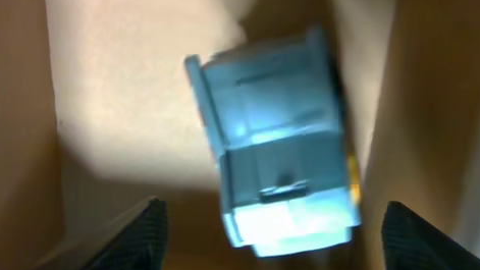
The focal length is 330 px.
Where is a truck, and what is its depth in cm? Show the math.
Pixel: (273, 144)
Opposite edges: (216, 162), (346, 131)
Size in pixels = sqrt((346 - 216)**2 + (162 - 131)**2) = 134 px
Physical size ~ 4.8 cm
Distance from the camera = focal length * physical size / size in pixels = 330 * 4.8 / 134 = 11.8 cm
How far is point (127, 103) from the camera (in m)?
0.187
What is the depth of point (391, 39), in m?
0.169
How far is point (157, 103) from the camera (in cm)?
18.6
